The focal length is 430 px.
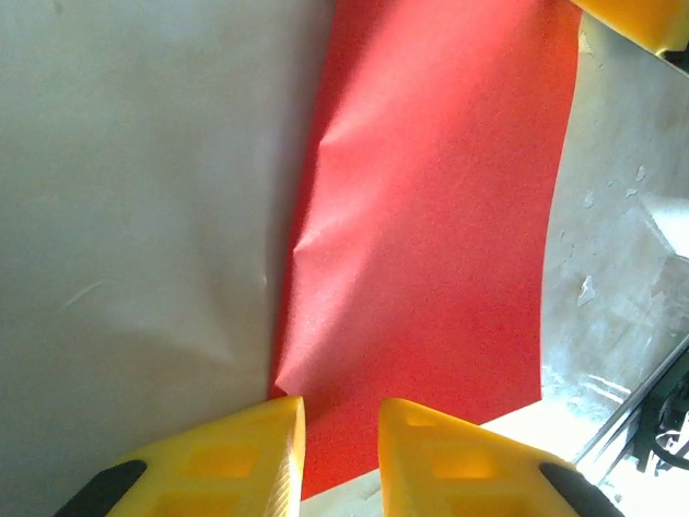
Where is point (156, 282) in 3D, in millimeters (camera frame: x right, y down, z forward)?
(-30, 4, 68)

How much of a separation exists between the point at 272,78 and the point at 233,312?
41 mm

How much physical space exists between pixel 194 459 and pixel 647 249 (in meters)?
0.235

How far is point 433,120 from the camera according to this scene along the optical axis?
3.87 inches

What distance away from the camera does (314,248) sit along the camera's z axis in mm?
85

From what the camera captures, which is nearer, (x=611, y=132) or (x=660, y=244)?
(x=611, y=132)

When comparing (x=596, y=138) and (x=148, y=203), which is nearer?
(x=148, y=203)

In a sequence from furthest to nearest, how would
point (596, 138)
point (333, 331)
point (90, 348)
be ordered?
point (596, 138), point (333, 331), point (90, 348)

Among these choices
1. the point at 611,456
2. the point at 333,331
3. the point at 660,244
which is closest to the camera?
the point at 333,331

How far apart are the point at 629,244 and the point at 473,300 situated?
121 mm

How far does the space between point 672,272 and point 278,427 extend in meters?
0.275

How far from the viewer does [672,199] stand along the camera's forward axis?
8.73 inches

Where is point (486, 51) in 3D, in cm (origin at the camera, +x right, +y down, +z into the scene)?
(3.4, -5.0, 10.4)

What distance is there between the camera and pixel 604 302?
0.198 m

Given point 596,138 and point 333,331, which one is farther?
point 596,138

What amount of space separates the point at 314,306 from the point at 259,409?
0.023 m

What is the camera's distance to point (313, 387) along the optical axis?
3.70 inches

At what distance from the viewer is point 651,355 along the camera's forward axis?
274 mm

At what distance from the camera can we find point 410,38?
8.7 cm

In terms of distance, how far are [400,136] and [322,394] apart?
0.059 metres

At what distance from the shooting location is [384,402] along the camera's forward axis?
0.287 ft

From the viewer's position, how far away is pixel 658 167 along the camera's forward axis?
0.651ft

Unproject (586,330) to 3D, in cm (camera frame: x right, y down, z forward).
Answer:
(10.8, 3.2, 19.3)
